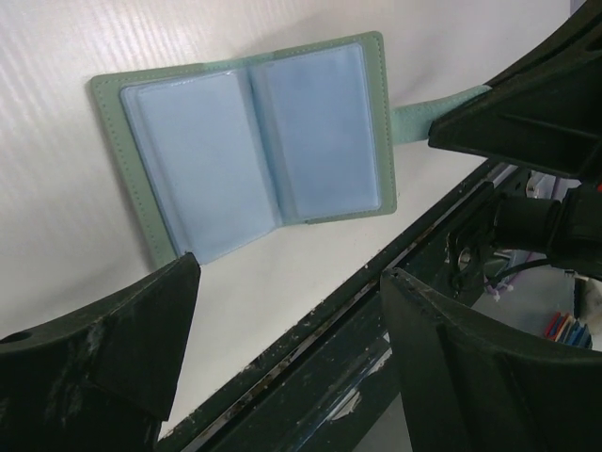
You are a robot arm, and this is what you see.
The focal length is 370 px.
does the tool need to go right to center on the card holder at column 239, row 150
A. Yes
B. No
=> B.
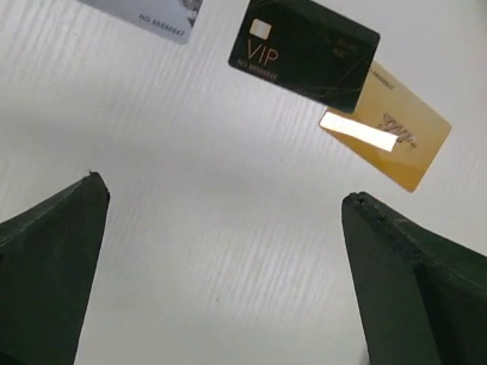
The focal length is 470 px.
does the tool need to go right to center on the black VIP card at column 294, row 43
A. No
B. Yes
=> B.
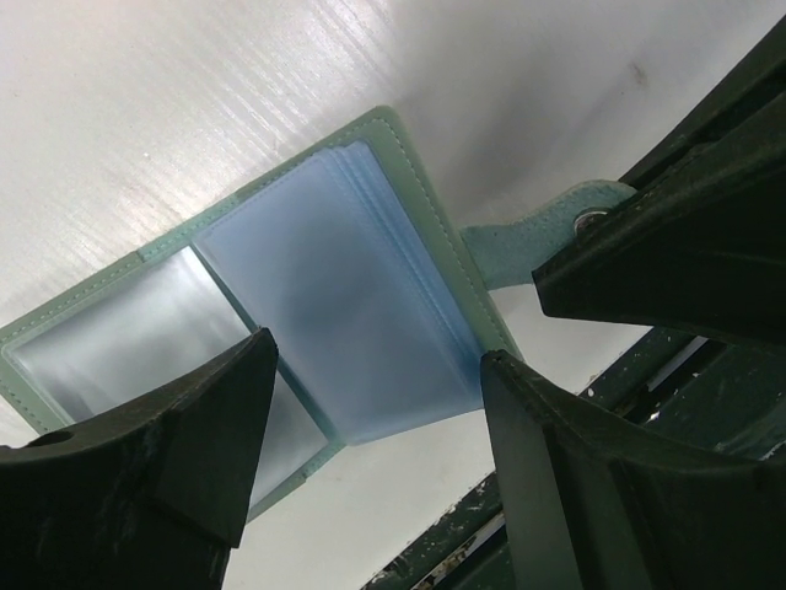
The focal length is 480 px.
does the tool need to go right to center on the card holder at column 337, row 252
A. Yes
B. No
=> B.
